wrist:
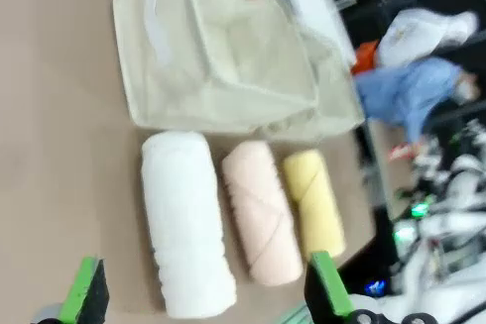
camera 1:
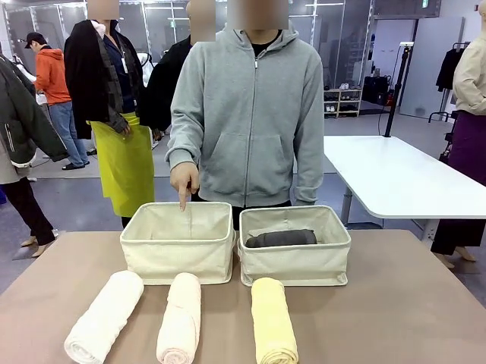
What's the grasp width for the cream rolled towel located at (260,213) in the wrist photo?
~8.3 cm
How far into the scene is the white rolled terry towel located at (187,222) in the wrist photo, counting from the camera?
~37.4 cm
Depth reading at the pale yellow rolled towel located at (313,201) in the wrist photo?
~63.9 cm
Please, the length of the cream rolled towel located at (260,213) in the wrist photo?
~21.3 cm
